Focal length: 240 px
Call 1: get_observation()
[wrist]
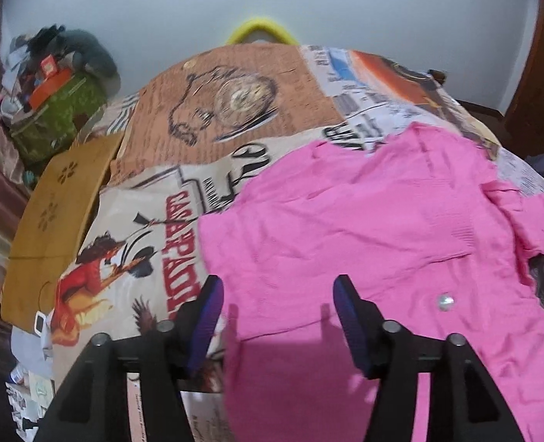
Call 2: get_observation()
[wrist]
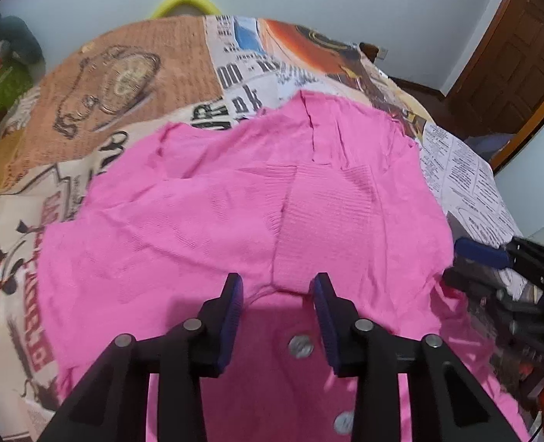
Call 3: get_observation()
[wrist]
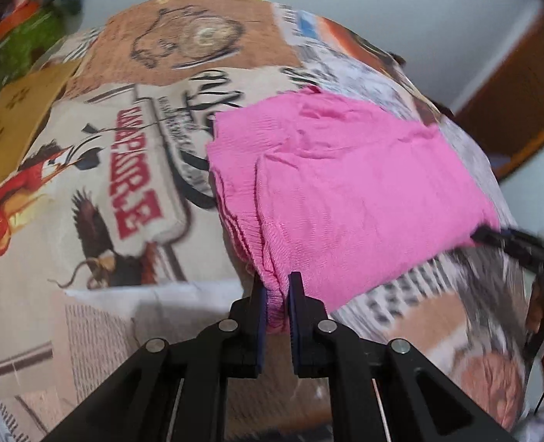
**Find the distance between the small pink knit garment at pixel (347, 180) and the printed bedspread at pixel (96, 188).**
196mm

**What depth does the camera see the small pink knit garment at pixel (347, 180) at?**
156mm

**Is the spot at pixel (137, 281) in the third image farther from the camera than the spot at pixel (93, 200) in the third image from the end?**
No

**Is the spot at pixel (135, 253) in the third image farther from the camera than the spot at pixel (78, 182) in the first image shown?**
No

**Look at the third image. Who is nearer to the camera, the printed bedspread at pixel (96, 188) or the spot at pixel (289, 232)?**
The spot at pixel (289, 232)

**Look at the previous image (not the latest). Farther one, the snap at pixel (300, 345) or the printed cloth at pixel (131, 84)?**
The printed cloth

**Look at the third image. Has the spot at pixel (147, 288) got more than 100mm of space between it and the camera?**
Yes

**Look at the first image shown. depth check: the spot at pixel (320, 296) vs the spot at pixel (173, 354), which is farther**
The spot at pixel (320, 296)

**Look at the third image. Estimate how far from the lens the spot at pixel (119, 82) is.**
270mm

